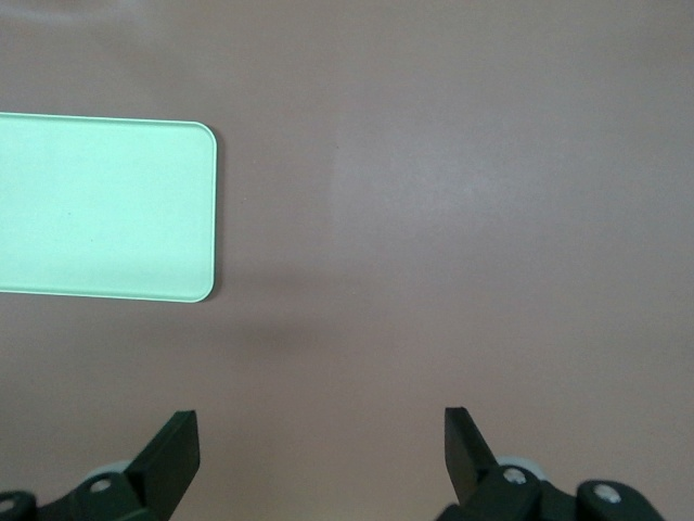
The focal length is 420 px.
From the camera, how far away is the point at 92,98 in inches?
24.18

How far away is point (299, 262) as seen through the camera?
0.633 metres

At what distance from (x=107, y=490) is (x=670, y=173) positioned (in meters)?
0.752

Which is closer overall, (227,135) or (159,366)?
(227,135)

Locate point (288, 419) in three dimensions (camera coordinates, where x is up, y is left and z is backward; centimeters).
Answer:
(-24.8, 9.6, -66.1)

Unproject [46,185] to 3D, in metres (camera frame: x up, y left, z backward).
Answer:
(0.116, 0.457, -0.625)

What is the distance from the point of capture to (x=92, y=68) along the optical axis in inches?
24.01

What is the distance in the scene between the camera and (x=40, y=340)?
0.657 m

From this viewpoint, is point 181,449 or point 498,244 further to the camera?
point 498,244

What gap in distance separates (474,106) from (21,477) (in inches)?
36.34

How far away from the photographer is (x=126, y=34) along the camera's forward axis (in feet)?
1.980

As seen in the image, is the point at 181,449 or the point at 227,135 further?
the point at 227,135

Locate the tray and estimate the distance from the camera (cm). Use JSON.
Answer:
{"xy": [110, 207], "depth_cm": 62.8}

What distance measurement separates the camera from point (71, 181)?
62.4 cm

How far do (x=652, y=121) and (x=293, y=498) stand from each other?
0.792 meters

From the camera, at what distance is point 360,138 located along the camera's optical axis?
2.005ft

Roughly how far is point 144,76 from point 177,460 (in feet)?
2.077

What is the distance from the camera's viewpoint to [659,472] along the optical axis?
2.148ft
